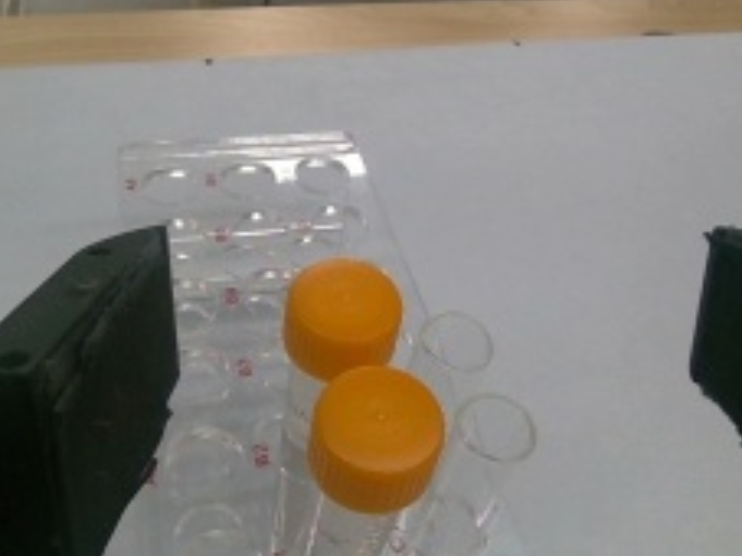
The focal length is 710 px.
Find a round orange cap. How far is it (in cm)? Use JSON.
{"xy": [380, 417], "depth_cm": 11.0}
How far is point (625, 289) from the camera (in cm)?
31.2
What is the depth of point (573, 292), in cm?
30.7
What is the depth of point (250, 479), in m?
0.15
